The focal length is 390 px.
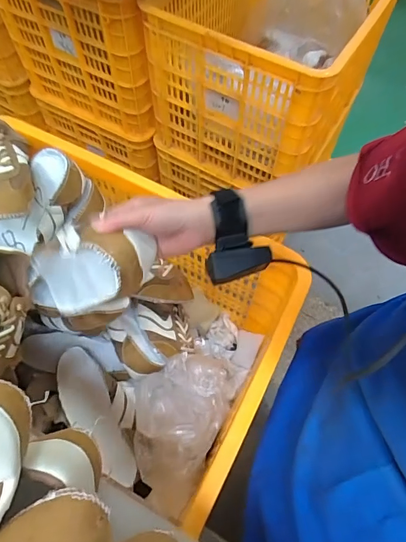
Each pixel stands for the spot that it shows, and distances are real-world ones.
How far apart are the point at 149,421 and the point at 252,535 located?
183 mm

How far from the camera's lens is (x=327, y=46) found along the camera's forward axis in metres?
1.023

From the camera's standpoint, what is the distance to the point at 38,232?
61.9cm

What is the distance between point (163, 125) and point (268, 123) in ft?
1.038

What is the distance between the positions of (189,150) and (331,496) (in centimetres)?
82.9

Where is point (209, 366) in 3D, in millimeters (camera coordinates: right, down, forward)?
(11, 143, 597)

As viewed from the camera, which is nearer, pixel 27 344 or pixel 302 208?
pixel 302 208

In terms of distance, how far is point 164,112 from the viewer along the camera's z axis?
3.057 feet

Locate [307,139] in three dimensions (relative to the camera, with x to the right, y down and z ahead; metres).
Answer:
(0.223, -0.280, 0.800)

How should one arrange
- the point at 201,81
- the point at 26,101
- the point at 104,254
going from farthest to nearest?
the point at 26,101, the point at 201,81, the point at 104,254

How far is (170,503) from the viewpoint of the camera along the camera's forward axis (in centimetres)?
52.9

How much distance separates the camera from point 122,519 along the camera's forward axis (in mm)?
326

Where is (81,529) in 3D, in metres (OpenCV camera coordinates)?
(-0.068, 0.145, 0.235)

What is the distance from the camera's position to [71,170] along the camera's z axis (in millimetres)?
577

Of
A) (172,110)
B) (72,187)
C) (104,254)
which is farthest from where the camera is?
(172,110)

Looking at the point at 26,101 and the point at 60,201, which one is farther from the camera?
the point at 26,101

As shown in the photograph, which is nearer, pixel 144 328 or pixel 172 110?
pixel 144 328

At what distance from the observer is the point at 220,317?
2.778ft

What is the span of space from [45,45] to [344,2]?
2.595ft

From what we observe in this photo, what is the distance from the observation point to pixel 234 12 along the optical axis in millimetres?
1126

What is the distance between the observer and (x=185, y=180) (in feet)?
3.654

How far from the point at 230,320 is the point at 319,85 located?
1.686 feet

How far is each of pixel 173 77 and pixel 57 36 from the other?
1.014 ft
